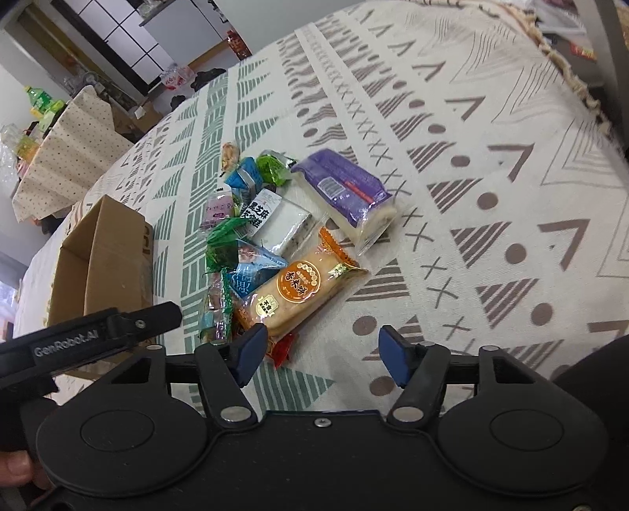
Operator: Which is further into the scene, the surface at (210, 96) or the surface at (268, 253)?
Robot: The surface at (210, 96).
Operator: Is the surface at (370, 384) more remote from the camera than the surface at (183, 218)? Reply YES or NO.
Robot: NO.
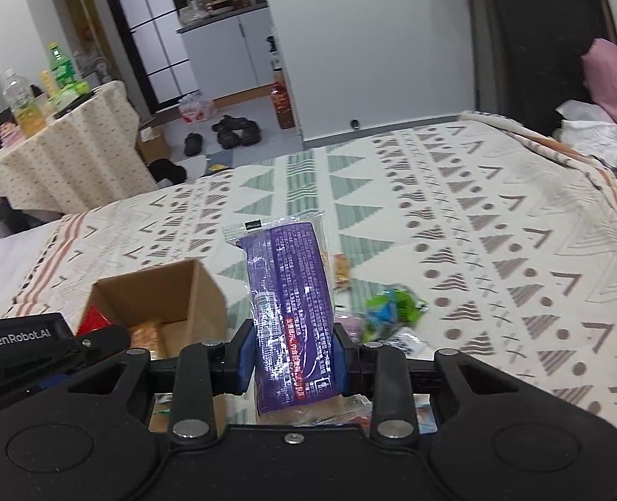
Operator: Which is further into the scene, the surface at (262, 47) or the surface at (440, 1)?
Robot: The surface at (262, 47).
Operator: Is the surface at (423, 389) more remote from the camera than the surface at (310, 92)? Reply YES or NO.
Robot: NO.
